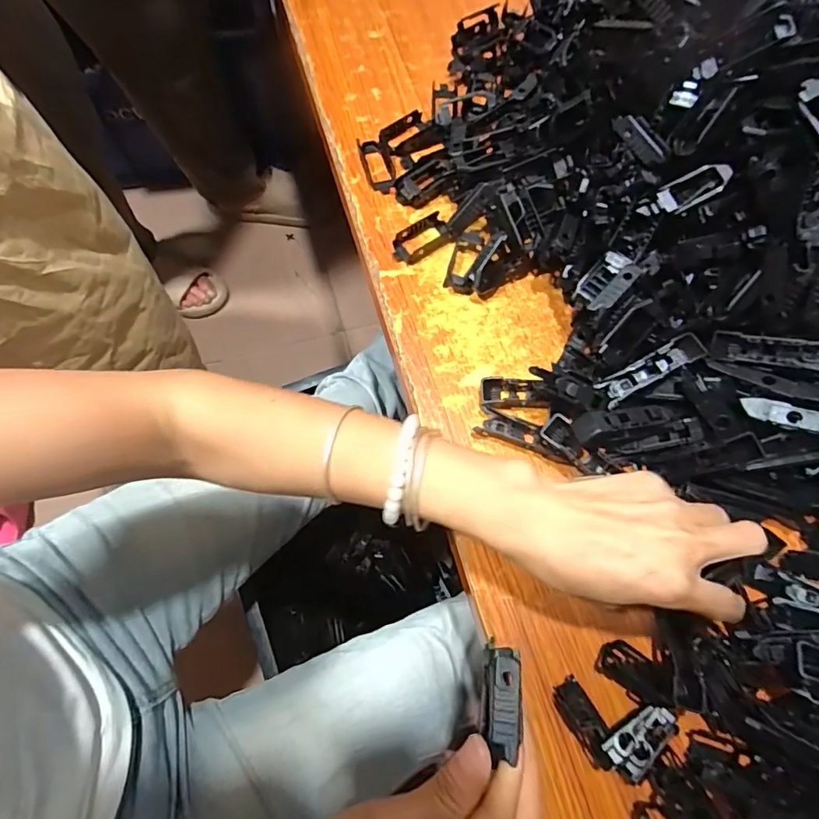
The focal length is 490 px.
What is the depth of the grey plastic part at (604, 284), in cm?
32.9
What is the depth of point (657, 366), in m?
0.312
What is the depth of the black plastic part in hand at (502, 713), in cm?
22.3
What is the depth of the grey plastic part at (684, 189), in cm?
32.1
